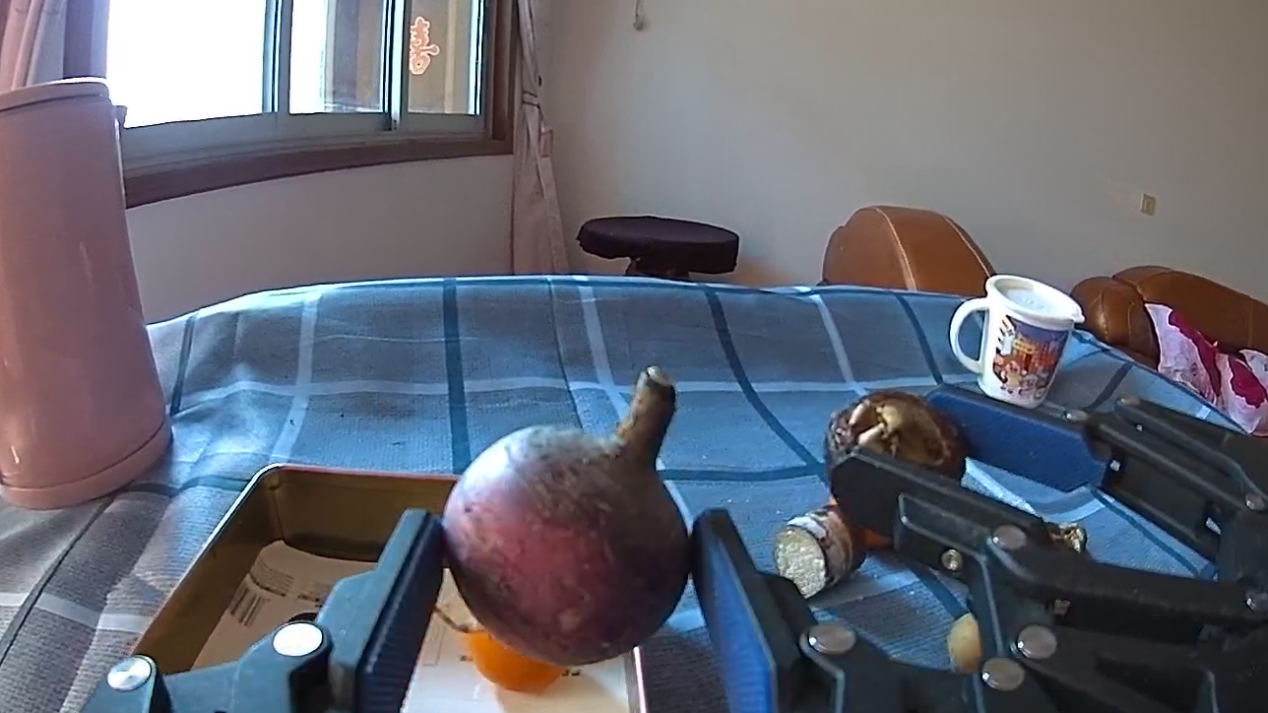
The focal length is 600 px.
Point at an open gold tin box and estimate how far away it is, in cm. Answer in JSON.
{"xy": [230, 544], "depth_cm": 19.7}
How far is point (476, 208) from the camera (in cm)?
219.9
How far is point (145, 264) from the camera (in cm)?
94.0
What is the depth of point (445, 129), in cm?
202.0
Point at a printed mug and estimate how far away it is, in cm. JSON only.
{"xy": [1018, 341], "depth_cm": 41.0}
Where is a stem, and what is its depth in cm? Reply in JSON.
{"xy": [646, 419], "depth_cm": 11.5}
